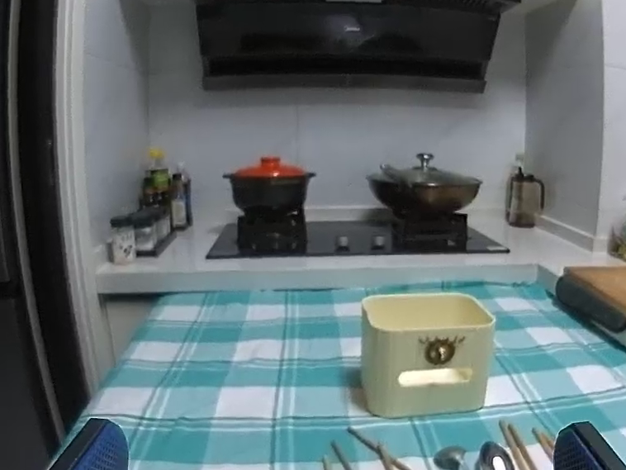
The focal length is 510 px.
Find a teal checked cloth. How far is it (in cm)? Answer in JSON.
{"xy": [217, 395], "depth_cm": 68.1}
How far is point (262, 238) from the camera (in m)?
1.282
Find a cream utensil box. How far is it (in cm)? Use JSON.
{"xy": [428, 355], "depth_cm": 60.8}
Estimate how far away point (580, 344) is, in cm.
82.6
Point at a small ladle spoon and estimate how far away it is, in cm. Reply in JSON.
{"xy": [450, 458], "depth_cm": 53.4}
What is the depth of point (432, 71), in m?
1.446
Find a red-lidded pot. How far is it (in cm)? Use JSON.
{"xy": [268, 184], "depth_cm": 126.8}
